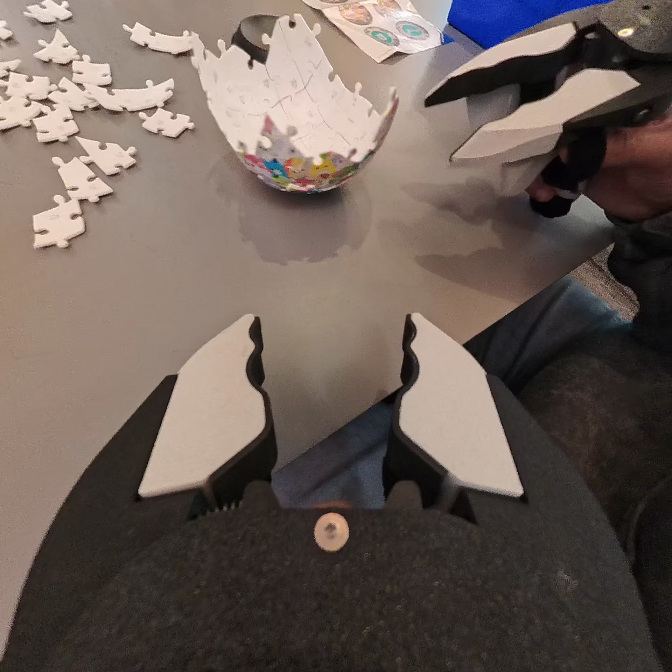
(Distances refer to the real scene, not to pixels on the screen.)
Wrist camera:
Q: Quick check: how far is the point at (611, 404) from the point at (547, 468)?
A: 24.2 cm
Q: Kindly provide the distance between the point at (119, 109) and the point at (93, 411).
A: 24.0 cm
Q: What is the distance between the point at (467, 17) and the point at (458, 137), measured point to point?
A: 23.7 cm
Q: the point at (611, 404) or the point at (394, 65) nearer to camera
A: the point at (611, 404)
